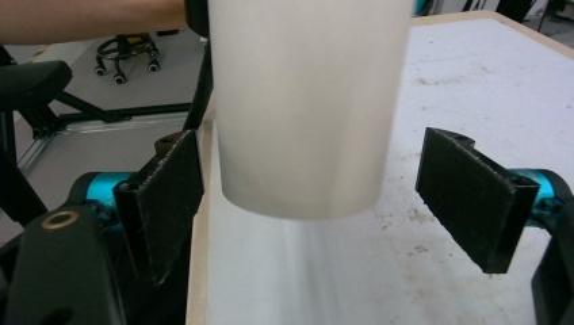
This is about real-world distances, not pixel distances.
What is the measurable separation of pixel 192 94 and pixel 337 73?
72.22 inches

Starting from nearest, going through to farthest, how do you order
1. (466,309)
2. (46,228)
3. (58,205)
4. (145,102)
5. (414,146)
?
(46,228), (466,309), (414,146), (58,205), (145,102)

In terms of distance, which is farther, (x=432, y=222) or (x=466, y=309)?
(x=432, y=222)

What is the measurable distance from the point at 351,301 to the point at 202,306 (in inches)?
4.06

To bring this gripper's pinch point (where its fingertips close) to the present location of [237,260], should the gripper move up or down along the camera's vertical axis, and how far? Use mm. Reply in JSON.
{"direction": "down", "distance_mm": 67}

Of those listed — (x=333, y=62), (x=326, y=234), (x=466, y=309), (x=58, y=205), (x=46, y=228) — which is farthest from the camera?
(x=58, y=205)

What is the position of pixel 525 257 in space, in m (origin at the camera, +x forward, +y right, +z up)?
(0.213, 0.175, -0.070)

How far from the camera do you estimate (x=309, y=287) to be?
0.208 m

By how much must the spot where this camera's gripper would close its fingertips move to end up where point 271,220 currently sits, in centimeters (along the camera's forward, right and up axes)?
(14.0, -2.2, -4.1)

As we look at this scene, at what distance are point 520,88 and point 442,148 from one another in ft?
1.242

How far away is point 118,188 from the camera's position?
71 millimetres

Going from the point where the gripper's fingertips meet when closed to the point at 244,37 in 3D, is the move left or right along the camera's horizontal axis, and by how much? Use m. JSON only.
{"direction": "left", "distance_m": 0.021}

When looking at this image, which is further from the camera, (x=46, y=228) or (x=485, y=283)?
(x=485, y=283)

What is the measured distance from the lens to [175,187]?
3.44 inches

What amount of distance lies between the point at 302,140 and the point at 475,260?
0.060 metres

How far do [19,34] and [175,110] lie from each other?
1407mm

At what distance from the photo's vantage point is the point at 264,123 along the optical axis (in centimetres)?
9.2

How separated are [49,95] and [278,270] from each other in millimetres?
357

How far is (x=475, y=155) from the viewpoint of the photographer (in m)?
0.083

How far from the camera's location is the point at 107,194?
0.079 meters

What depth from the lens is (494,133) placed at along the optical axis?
0.312 meters

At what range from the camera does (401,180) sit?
0.898ft

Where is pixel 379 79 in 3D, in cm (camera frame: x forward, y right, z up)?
(9.2, 2.9, 2.6)

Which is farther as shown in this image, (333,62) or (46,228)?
(333,62)

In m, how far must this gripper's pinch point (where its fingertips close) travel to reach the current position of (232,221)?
0.157

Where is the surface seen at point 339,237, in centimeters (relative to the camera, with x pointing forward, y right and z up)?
(23.5, 4.2, -6.0)

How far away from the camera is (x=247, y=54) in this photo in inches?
3.46
